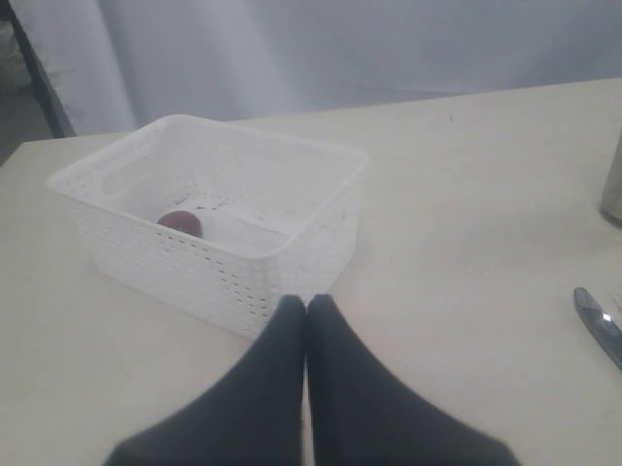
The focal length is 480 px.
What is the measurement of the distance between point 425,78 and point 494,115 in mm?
358

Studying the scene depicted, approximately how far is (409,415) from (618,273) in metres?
0.382

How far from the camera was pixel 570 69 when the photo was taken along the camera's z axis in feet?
3.211

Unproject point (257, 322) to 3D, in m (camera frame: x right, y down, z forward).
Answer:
(-0.035, 0.075, 0.324)

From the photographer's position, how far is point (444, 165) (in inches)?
20.90

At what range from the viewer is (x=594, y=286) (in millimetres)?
363

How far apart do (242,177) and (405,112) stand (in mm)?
312

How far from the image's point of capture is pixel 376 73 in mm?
941

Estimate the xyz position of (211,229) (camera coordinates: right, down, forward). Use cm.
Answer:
(-9.5, 1.7, 46.4)

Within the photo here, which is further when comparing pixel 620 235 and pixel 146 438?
pixel 620 235

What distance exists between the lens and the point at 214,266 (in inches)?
11.92

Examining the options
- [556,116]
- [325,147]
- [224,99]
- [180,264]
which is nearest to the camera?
[180,264]

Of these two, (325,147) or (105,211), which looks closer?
(105,211)

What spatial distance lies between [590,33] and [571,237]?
2.363ft

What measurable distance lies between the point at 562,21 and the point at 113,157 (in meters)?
0.885

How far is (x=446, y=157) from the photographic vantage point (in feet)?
1.788

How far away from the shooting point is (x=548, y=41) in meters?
0.944

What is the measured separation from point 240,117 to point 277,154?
1.863 ft

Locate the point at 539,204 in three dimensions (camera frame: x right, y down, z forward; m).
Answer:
(0.218, -0.007, 0.456)

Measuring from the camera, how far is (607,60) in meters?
0.972

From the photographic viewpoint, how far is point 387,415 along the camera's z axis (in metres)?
0.064

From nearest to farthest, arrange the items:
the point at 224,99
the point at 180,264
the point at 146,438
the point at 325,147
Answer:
the point at 146,438, the point at 180,264, the point at 325,147, the point at 224,99

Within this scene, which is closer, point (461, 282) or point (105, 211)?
point (105, 211)
